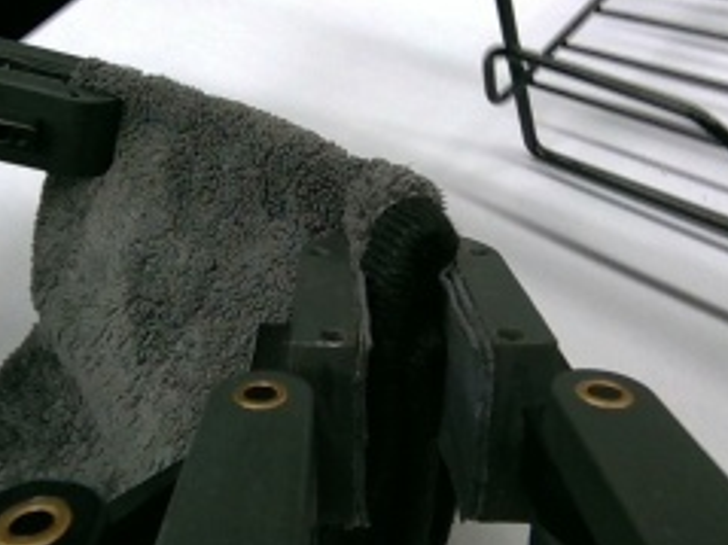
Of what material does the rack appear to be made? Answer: Metal wire, apparently coated
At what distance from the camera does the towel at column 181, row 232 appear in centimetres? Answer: 16.3 cm
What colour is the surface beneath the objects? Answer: The surface is white.
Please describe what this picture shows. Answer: A dark gripper holds part of a fuzzy grey cloth above a white surface, with another dark gripper-like part at the left and a black wire rack at the upper right.
